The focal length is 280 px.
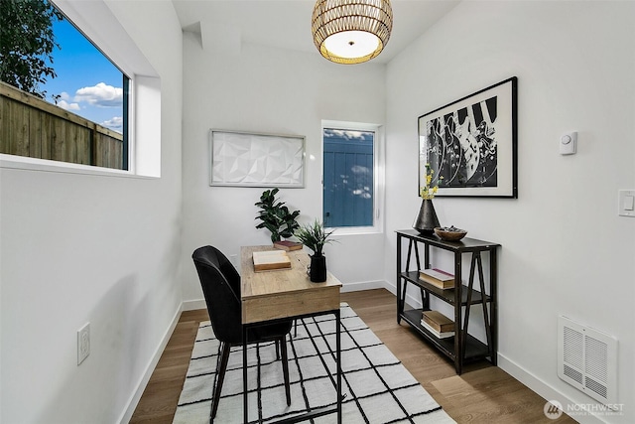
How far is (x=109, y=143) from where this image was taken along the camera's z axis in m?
1.59

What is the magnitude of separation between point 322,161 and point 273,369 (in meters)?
2.31

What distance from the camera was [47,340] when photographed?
34.9 inches

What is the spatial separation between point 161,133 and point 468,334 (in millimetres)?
2893

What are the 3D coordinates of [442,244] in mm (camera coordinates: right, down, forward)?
(909, 239, 2023)

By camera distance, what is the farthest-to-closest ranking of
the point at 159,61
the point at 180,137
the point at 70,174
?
the point at 180,137 → the point at 159,61 → the point at 70,174

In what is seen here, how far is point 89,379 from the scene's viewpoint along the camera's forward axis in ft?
3.75

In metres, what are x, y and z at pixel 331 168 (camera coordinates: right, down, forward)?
(0.18, -0.55, 3.48)

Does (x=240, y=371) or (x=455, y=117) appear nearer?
(x=240, y=371)

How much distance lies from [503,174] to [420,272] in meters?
1.03

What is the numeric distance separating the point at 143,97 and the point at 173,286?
5.30ft

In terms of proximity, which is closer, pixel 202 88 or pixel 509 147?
pixel 509 147

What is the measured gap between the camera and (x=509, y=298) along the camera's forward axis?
1929 millimetres

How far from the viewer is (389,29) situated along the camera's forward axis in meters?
1.54

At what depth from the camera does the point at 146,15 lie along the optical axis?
1.72 meters

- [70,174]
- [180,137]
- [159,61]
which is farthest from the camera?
[180,137]

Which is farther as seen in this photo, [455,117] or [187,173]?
[187,173]

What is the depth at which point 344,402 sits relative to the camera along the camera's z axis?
1.64 meters

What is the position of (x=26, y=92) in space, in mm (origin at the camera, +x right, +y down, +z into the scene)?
(-1044, -427, 994)

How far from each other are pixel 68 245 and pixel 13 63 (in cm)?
64

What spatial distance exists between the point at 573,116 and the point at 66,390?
8.69ft

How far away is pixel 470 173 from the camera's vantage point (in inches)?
86.9

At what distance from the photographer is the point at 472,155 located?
2186 mm
